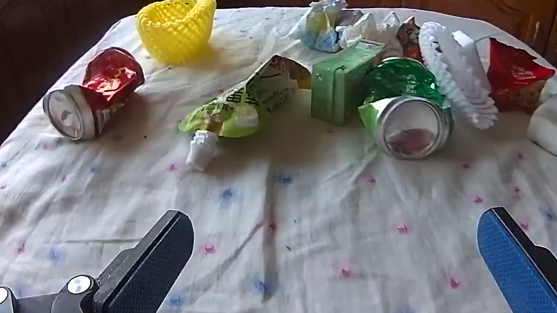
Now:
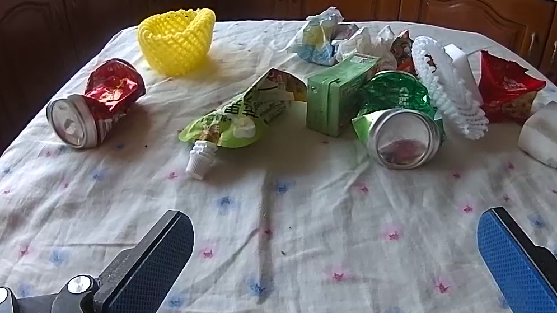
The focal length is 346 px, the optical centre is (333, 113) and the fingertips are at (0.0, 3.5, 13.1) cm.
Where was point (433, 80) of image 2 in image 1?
[441, 67]
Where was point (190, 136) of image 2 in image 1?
[190, 126]
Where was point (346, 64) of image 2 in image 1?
[351, 50]
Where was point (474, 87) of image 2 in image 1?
[483, 75]
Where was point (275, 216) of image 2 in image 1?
[279, 209]
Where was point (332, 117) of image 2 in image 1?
[337, 105]
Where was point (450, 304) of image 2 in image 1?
[462, 301]
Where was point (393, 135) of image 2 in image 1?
[401, 124]
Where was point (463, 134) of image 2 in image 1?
[472, 123]
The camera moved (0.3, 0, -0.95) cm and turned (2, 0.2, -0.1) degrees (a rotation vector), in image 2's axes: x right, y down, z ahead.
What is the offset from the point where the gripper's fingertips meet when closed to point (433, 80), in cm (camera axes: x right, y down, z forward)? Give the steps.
In image 1: (441, 67)
Lens distortion: small
With the camera's turn undone = (441, 67) rotated by (-2, -0.2, 0.1) degrees = (439, 79)
Shift in x = 439 - 433 = 6 px, too small to triangulate
Estimated depth ≈ 27.5 cm
Right of the camera ≈ 8.3 cm
Down from the camera ≈ -2.7 cm
Offset = (right, down, depth) - fingertips = (8.3, -2.7, 27.5) - (0.0, 3.5, 13.1) = (8.3, -6.2, 14.4) cm
Would the fingertips close on that exact spot? no
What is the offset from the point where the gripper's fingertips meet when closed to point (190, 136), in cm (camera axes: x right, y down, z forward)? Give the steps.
In image 1: (190, 126)
Lens distortion: small
With the camera's turn undone = (190, 126) rotated by (-2, -0.2, 0.1) degrees = (188, 138)
Shift in x = 188 - 190 = -2 px, too small to triangulate
Estimated depth ≈ 25.5 cm
Right of the camera ≈ -11.2 cm
Down from the camera ≈ 1.9 cm
Offset = (right, down, depth) - fingertips = (-11.2, 1.9, 25.5) - (0.0, 3.5, 13.1) = (-11.2, -1.6, 12.4) cm
Would the fingertips close on that exact spot? no
